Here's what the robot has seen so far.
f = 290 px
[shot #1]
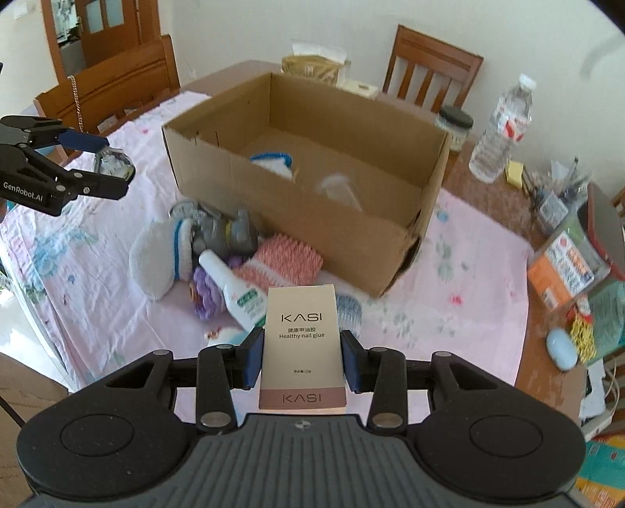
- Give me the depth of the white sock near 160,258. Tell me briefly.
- 260 mm or so.
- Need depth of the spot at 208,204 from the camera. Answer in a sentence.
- I'd estimate 332 mm.
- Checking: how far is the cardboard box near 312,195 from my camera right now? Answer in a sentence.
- I'd say 225 mm.
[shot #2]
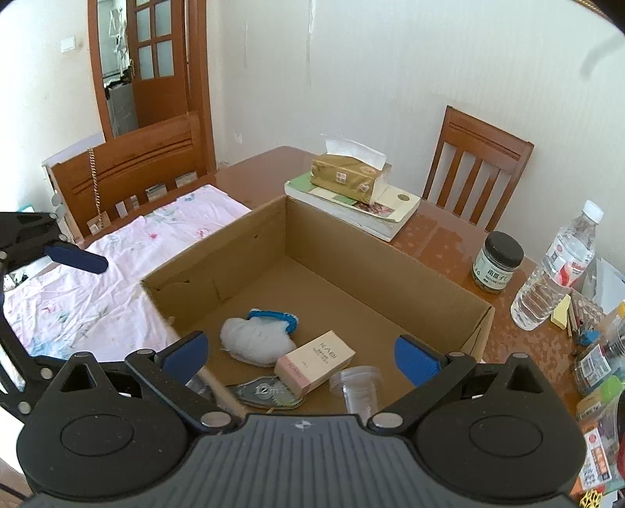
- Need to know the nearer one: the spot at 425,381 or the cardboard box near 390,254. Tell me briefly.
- Should be the spot at 425,381.
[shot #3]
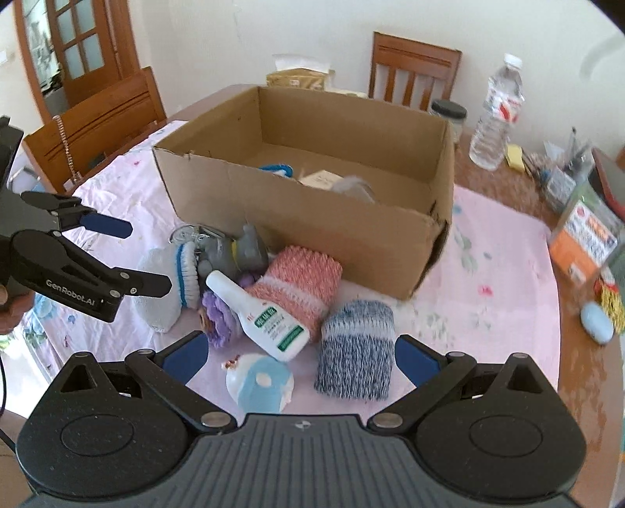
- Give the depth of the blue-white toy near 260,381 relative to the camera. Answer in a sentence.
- The depth is 177 mm.
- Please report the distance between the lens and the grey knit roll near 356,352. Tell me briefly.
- Roughly 198 mm.
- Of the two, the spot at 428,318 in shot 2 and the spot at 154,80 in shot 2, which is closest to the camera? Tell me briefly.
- The spot at 428,318 in shot 2, it seems.
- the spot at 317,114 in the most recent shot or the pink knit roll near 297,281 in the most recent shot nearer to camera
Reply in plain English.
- The pink knit roll near 297,281 in the most recent shot, it seems.
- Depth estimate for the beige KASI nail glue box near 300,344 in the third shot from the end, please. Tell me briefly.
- 125 mm, roughly.
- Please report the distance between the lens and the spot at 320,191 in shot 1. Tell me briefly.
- 329 mm.
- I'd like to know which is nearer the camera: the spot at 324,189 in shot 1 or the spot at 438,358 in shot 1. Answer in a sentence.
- The spot at 438,358 in shot 1 is nearer the lens.
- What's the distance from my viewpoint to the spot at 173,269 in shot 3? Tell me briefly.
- Roughly 245 mm.
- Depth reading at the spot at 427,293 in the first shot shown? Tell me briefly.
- 301 mm or so.
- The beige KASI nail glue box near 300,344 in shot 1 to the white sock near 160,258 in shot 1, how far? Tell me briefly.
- Around 197 mm, point to point.
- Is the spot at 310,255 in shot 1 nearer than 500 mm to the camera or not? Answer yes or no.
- Yes.
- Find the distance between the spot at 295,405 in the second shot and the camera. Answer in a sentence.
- That's 271 mm.
